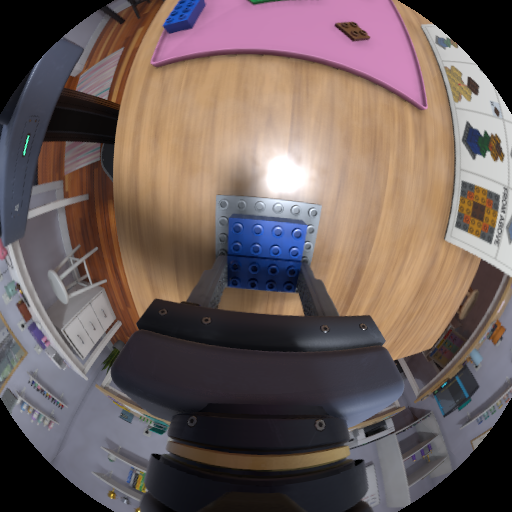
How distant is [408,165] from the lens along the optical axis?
12.5 centimetres

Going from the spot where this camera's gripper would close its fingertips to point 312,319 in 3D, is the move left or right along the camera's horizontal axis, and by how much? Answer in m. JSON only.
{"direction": "right", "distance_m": 0.019}

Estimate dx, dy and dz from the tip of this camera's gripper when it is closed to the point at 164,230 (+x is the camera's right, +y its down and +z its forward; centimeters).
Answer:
(-10.4, -3.9, 0.6)

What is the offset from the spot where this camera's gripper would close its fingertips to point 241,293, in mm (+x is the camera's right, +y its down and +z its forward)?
(-23, 31, 33)

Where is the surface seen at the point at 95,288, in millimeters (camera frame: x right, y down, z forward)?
(-1505, 305, 1147)

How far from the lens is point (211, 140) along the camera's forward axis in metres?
0.133

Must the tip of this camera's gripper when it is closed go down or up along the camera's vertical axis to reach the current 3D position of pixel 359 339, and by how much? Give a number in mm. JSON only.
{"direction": "down", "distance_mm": 24}

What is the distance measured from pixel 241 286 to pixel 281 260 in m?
0.044

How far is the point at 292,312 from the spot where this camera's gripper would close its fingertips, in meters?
0.081

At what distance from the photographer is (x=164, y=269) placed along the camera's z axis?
189 mm

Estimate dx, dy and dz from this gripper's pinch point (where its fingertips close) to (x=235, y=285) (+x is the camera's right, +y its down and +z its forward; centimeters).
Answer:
(-2.5, 1.5, -0.8)

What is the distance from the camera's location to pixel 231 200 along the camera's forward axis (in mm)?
150

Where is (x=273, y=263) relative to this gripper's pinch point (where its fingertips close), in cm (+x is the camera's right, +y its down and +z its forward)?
(0.8, -0.5, -1.5)

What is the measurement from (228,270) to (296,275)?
0.060m

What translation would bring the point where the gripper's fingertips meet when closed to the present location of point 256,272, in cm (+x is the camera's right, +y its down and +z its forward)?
(-0.6, 0.2, -1.6)

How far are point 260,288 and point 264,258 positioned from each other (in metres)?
0.030

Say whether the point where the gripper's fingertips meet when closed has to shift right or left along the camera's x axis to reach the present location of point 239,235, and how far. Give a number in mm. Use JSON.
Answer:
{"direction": "left", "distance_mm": 20}

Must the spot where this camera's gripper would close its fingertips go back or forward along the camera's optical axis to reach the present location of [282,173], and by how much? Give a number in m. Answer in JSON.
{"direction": "back", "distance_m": 0.019}

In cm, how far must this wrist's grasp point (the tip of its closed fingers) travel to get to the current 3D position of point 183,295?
11.1

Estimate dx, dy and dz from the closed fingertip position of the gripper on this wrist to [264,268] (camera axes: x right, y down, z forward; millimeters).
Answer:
(1, -1, -13)
